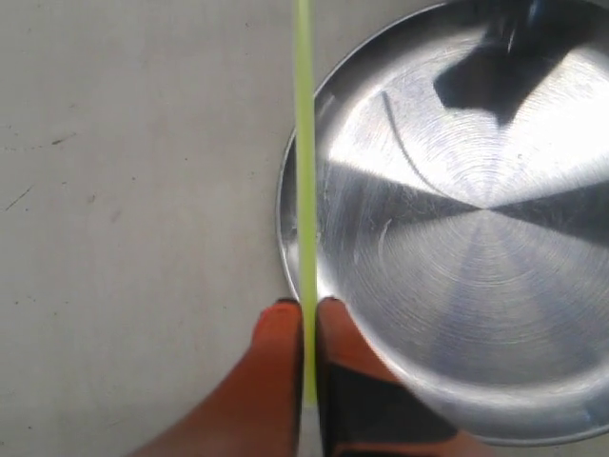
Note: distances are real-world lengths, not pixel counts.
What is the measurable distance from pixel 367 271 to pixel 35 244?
0.871 ft

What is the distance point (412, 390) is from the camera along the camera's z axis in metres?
0.283

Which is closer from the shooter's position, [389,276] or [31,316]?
[389,276]

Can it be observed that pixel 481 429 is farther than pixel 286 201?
No

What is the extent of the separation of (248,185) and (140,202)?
8.8 cm

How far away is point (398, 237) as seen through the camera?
0.989ft

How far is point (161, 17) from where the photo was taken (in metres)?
0.366

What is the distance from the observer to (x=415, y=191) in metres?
0.301

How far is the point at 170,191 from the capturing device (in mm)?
349

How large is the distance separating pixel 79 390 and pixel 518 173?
0.343 m

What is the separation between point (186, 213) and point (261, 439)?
295mm

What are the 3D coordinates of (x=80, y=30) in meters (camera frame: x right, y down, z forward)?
(-0.181, -0.144, 0.386)

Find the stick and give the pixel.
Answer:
[304, 142]

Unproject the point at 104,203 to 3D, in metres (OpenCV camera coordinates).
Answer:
(-0.153, -0.003, 0.364)

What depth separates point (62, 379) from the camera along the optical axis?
359 millimetres

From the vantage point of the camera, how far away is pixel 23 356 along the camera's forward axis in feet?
1.214

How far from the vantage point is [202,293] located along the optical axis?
1.097ft

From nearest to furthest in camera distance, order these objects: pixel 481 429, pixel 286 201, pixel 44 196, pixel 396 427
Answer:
pixel 396 427
pixel 481 429
pixel 286 201
pixel 44 196
